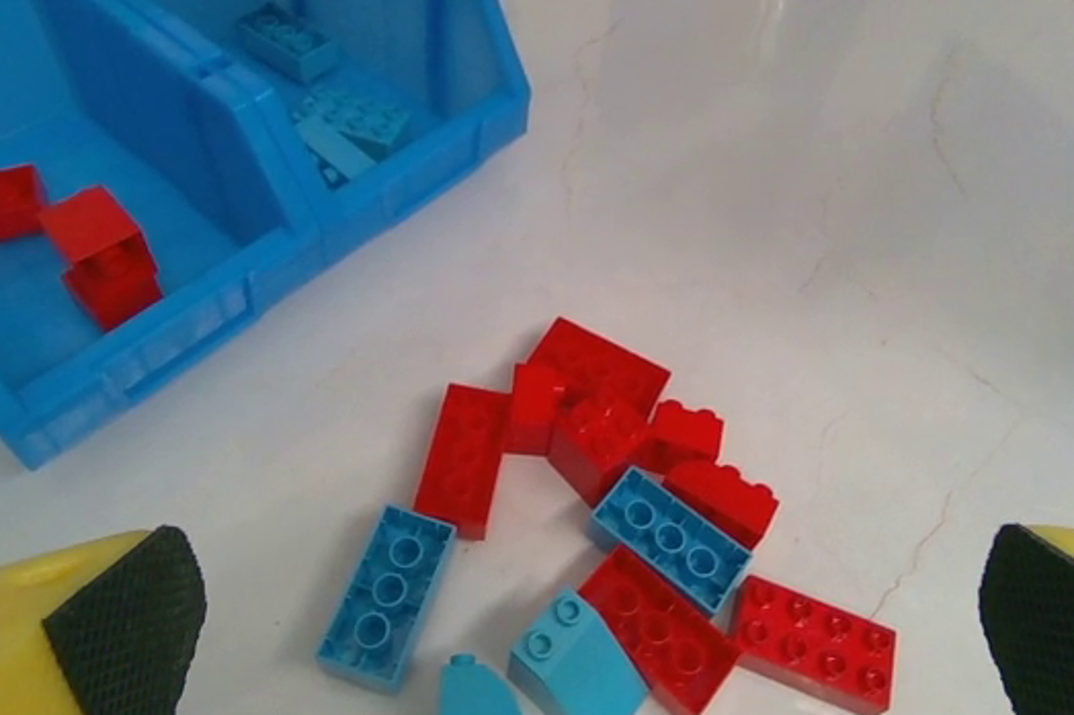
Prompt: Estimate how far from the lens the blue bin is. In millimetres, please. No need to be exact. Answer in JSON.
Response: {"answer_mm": 441}

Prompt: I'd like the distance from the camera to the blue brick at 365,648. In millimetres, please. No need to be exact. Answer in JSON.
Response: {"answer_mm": 296}

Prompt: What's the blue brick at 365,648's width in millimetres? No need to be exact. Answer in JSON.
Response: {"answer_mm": 33}

